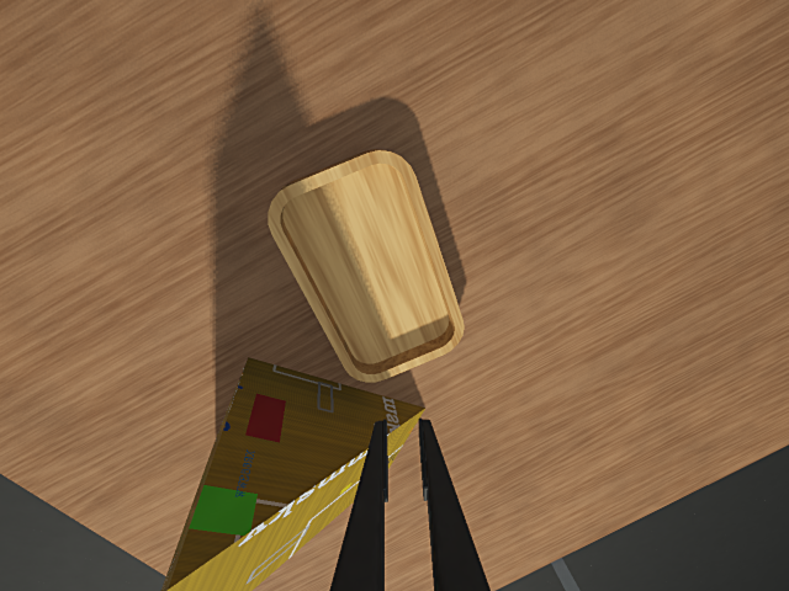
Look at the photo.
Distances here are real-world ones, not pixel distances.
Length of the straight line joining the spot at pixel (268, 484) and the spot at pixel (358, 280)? 4 inches
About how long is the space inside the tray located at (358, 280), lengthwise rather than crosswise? 5 inches
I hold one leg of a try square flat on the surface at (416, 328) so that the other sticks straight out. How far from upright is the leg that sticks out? 0°
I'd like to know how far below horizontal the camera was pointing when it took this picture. 64°
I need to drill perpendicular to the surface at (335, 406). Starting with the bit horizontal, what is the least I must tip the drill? 0°
